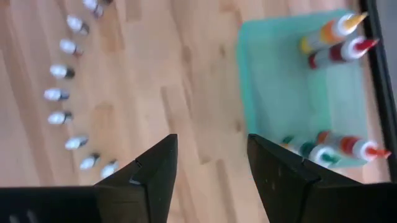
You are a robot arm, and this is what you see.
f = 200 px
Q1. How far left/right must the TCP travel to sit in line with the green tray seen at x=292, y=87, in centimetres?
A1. Right: 16.5cm.

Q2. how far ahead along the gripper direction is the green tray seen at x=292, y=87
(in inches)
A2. 10.8in.

